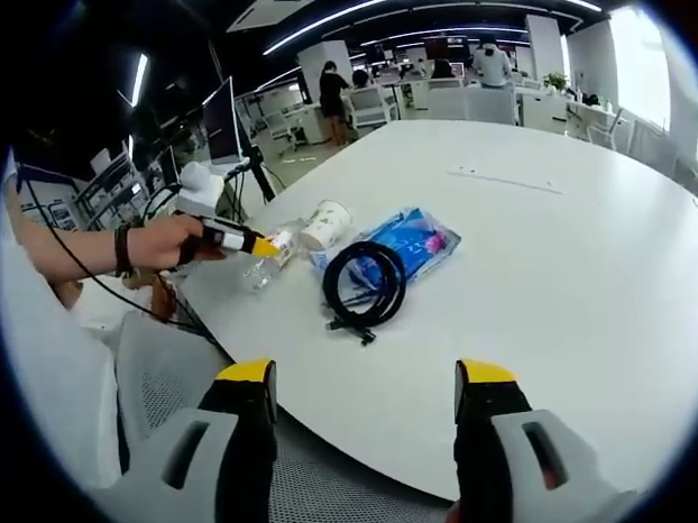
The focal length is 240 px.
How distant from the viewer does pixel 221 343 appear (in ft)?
1.072

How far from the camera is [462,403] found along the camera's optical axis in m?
0.075

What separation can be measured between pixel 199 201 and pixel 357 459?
0.376m

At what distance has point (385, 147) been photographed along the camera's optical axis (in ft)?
2.509

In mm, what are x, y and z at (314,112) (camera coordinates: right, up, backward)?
(-645, 2680, -3657)

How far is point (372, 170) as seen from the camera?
638 mm

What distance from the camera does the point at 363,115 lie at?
101.10 inches

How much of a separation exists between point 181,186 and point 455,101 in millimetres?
1210

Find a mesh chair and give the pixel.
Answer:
[168,376]

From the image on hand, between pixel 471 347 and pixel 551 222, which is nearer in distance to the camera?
pixel 471 347

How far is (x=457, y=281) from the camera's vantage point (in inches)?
11.69

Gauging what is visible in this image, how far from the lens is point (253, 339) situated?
318mm

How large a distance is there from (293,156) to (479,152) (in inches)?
157.74

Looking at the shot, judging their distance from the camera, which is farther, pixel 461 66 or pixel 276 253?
pixel 461 66

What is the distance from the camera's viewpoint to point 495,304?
0.828ft

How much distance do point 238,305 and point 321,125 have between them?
4.268 meters

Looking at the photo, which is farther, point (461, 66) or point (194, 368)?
point (461, 66)

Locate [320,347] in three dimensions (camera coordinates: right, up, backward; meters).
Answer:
(-0.036, -0.108, -0.284)
